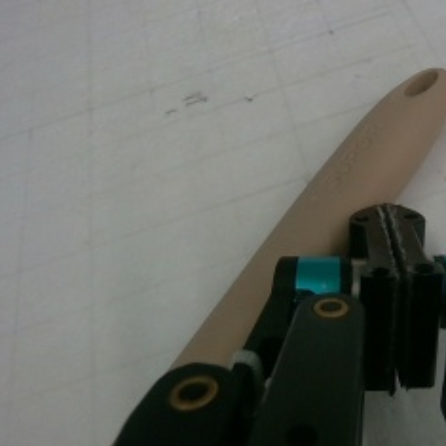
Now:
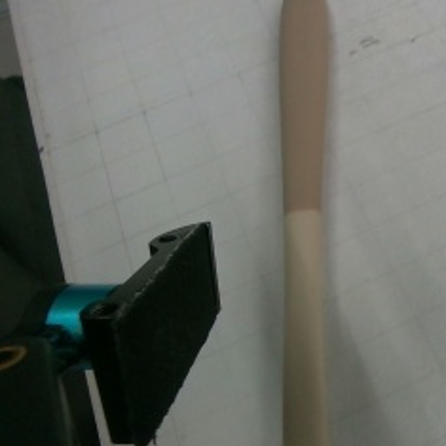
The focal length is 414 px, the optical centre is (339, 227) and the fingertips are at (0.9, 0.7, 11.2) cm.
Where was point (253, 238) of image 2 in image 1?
out of view
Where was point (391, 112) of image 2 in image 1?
[185, 200]
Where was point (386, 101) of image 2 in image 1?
[184, 183]
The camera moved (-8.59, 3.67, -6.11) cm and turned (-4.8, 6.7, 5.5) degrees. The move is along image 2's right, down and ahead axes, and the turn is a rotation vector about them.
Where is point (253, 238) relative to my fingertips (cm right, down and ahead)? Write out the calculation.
In image 1: out of view, so can't triangulate
Estimated depth ~ 16.4 cm
Right of the camera = (x - centre x) * depth / focal length = (253 - 339) * 16.4 / 414 = -3.4 cm
Down from the camera = (y - centre y) * depth / focal length = (238 - 227) * 16.4 / 414 = 0.4 cm
Offset = (right, down, depth) - fingertips = (-3.4, 0.4, 16.4) - (0.9, 0.7, 11.2) = (-4.3, -0.3, 5.2) cm
Between the fingers? no
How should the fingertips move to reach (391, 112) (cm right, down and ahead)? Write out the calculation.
In image 1: (185, 200)
Lens distortion: small
Corrected for the turn = (185, 200) rotated by (4.8, -6.7, -5.5) degrees = (122, 181)
Disparity in x = 122 - 391 = -269 px
Pixels from centre = 122 - 339 = -217 px
Depth = (focal length * move right - pixels from centre * move ahead) / disparity = (414 * (-8.59) - (-217) * (-6.11)) / (-269) = (-3556.26 - 1325.87) / (-269) = -4882.13 / (-269) = 18.1 cm
Right of the camera = (x - centre x) * depth / focal length = (391 - 339) * 18.1 / 414 = 2.3 cm
Down from the camera = (y - centre y) * depth / focal length = (112 - 227) * 18.1 / 414 = -5.0 cm
Offset = (right, down, depth) - fingertips = (2.3, -5.0, 18.1) - (0.9, 0.7, 11.2) = (1.4, -5.7, 6.9) cm
Between the fingers? no
